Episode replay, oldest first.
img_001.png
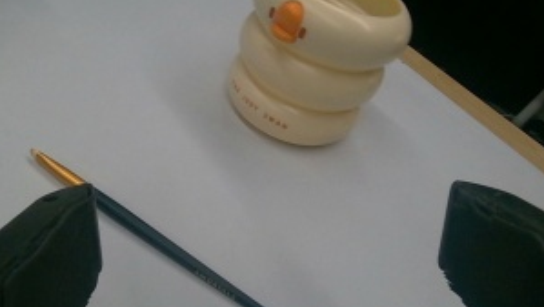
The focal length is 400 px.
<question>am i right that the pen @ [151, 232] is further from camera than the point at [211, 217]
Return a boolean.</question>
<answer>false</answer>
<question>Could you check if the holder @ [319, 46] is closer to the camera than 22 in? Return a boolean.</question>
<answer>true</answer>
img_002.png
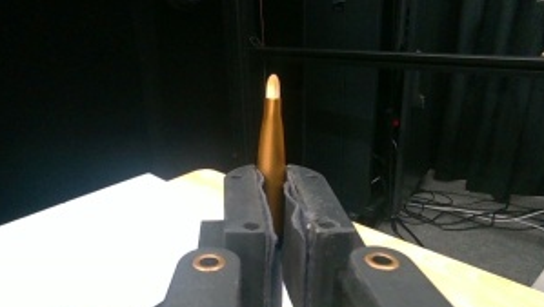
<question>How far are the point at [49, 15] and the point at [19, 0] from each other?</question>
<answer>3.0 in</answer>
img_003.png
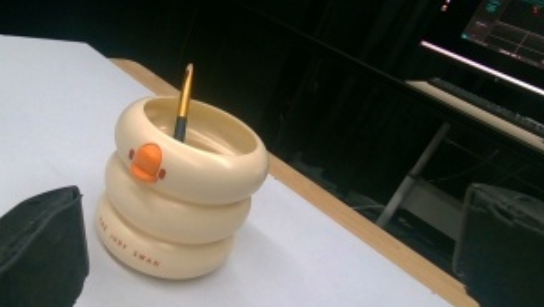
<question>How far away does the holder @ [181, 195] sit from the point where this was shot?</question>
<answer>8.9 in</answer>
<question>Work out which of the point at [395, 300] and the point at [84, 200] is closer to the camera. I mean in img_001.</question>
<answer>the point at [84, 200]</answer>
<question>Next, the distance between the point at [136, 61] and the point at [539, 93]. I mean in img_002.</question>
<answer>63.3 in</answer>
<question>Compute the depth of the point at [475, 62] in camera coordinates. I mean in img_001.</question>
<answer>79.0 in</answer>
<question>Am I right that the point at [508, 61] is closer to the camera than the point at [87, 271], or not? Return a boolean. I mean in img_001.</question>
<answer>false</answer>
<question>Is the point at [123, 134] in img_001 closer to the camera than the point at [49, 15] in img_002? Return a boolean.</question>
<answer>true</answer>
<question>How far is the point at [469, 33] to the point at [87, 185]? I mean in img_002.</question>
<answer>65.0 in</answer>
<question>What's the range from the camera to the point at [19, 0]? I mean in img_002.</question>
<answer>36.5 in</answer>
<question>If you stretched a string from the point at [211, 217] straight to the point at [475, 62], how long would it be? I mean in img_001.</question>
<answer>82.6 in</answer>
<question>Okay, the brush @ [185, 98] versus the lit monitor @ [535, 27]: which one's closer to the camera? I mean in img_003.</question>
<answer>the brush</answer>
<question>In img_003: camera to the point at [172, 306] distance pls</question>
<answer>9.6 in</answer>
